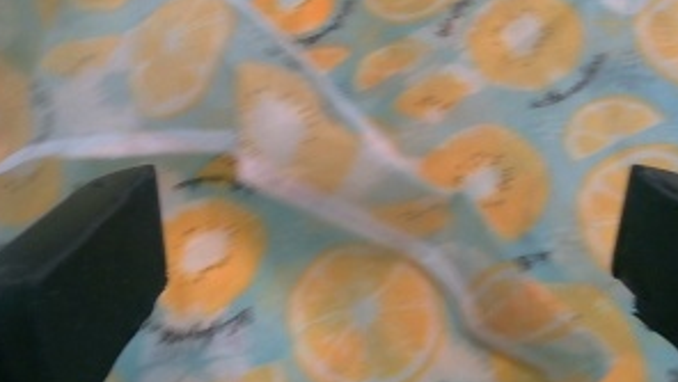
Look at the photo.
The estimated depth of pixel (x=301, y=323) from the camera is 17.3 centimeters.
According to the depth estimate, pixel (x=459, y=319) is 16.3 centimeters from the camera.
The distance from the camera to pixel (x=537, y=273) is 16.2 centimeters.
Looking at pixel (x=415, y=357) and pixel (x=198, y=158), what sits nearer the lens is pixel (x=415, y=357).
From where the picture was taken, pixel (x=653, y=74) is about 18.4 centimeters away.
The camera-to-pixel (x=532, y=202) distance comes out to 17.5 centimeters.
